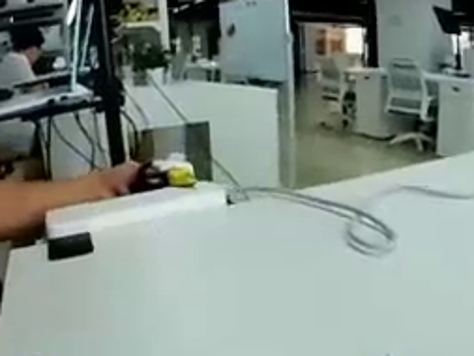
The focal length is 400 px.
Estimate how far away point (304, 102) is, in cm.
542.6
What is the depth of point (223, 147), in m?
1.970
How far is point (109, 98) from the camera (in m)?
0.861
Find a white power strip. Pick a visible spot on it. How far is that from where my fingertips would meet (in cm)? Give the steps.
Where the fingertips would meet: pixel (239, 355), depth ≈ 12.8 cm
White power strip: pixel (173, 201), depth ≈ 48.1 cm
Forward = object depth - fingertip depth = 48.1 - 12.8 = 35.3 cm
Right of the fingertips ≈ -5.2 cm
Down from the fingertips ≈ -4.6 cm
Straight-line distance = √(forward² + right² + down²) = √(35.3² + (-5.2)² + (-4.6)²) = 36.0 cm
